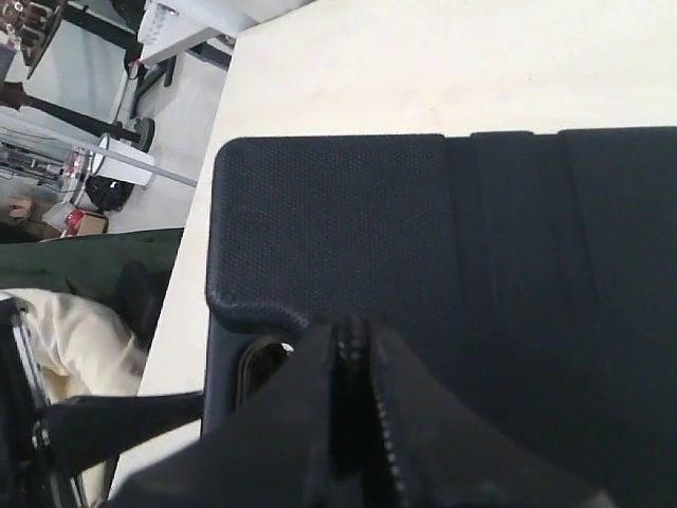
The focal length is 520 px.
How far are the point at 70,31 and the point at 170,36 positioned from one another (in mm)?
3237

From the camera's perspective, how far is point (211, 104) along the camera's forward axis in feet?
9.389

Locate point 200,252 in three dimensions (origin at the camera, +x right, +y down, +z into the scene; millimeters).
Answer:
(-175, 24, 667)

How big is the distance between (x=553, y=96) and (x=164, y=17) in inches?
38.74

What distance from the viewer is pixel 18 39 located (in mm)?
3271

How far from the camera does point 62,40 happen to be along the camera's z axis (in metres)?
3.655

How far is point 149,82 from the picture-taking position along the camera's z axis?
374.3 centimetres

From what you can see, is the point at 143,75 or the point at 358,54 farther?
the point at 143,75

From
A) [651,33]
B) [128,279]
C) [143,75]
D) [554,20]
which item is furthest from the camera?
[143,75]

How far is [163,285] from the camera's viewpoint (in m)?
1.010

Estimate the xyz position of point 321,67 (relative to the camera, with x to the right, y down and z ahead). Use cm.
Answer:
(-1.7, -17.6, 55.3)

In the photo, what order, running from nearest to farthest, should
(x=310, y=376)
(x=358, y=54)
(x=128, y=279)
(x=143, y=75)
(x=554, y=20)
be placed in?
(x=310, y=376), (x=554, y=20), (x=358, y=54), (x=128, y=279), (x=143, y=75)

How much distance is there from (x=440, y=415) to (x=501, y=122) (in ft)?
1.032

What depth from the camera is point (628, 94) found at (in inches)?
11.60

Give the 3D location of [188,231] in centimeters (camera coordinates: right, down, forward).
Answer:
(-20.2, -0.3, 71.1)

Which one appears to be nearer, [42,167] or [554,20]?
[554,20]

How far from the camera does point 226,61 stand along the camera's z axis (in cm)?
122.0

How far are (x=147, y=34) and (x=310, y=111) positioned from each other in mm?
748

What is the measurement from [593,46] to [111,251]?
100.4cm

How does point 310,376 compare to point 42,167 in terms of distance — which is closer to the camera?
point 310,376

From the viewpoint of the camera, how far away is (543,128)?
0.331 meters

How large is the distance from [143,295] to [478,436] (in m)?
0.999

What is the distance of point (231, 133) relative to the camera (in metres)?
0.682
